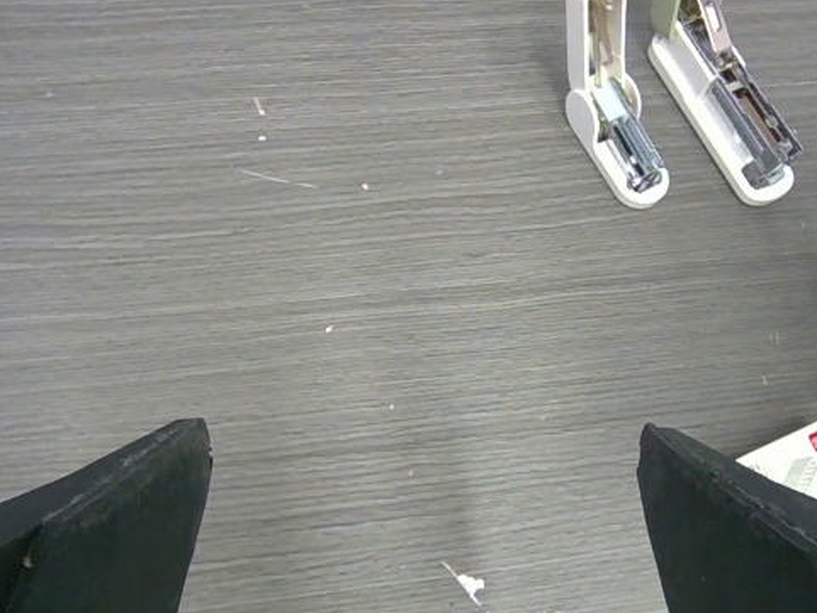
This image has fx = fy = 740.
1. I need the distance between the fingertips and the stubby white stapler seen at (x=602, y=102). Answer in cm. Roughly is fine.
25 centimetres
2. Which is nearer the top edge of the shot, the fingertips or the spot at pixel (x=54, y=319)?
the spot at pixel (x=54, y=319)
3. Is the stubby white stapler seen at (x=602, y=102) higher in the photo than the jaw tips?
yes
